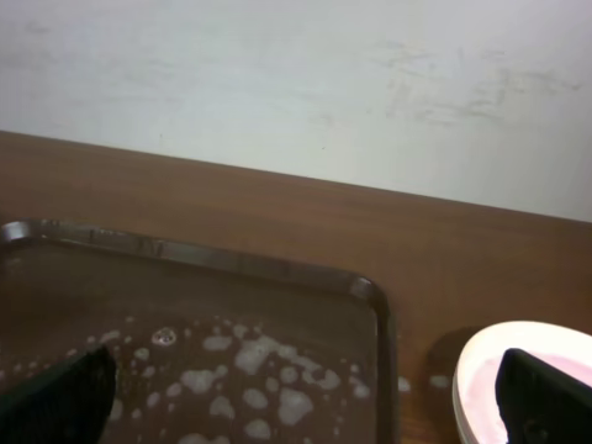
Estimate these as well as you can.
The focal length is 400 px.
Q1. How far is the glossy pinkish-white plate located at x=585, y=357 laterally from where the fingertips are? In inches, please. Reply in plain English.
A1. About 9.0 in to the right.

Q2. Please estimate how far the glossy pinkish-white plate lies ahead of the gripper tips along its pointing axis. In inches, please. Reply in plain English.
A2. 7.0 in or so.

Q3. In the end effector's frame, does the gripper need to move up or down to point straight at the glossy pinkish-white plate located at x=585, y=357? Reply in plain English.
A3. Go down.

